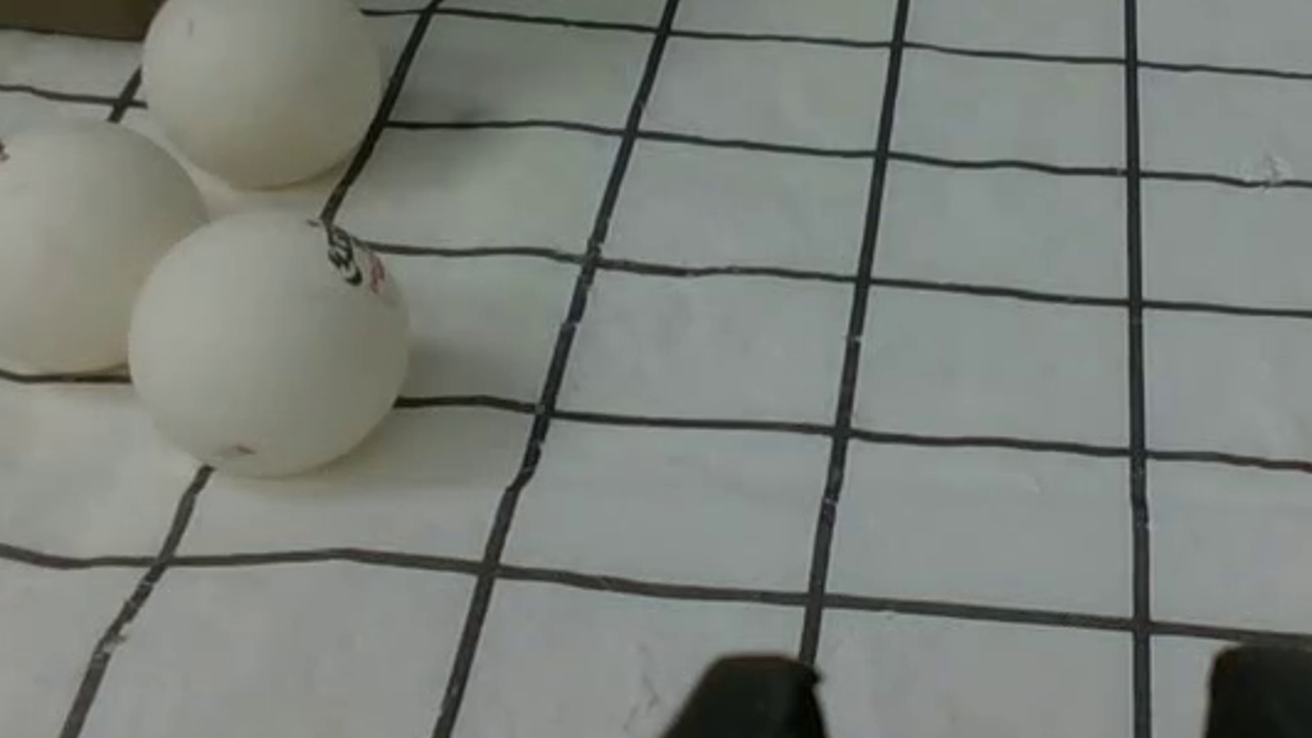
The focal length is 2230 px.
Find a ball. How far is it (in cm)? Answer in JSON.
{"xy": [270, 312], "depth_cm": 32.5}
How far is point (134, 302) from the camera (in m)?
0.350
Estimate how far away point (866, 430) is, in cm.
36.0
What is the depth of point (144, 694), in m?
0.309
